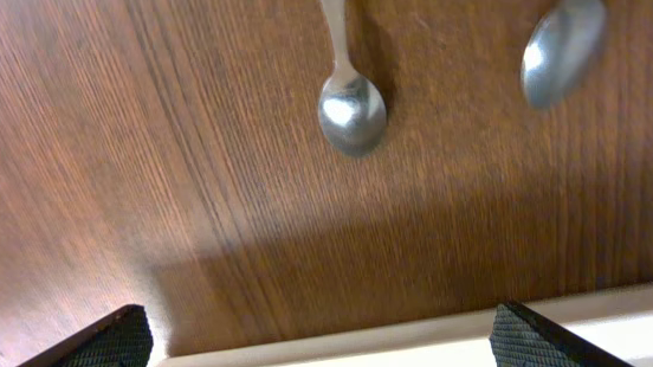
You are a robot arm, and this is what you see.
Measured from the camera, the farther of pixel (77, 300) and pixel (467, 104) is pixel (77, 300).
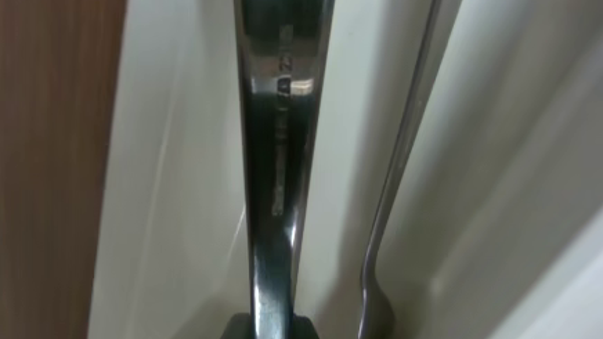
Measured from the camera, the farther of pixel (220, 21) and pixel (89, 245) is pixel (89, 245).
